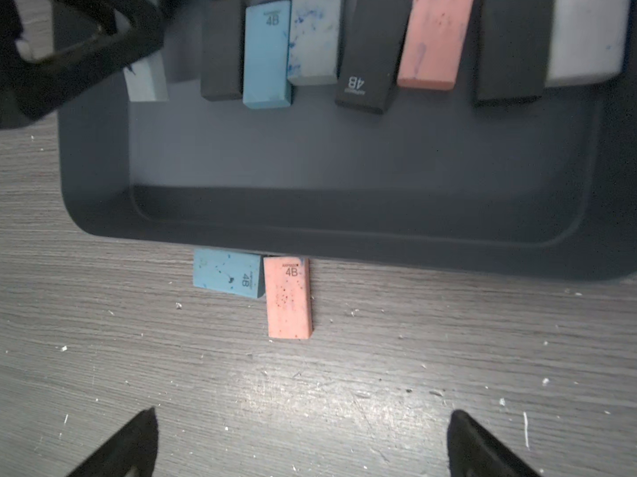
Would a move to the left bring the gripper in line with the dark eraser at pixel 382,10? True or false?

false

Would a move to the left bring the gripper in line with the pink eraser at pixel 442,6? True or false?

false

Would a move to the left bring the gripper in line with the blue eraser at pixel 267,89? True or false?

true

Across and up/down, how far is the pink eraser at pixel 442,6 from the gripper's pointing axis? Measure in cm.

Go 5.7 centimeters right and 12.0 centimeters up.

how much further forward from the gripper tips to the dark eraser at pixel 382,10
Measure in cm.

Estimated 10.7 centimeters.

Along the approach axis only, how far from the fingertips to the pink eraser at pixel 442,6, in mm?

Something like 98 millimeters.

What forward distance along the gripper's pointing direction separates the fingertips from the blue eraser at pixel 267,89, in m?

About 0.112 meters along the axis.

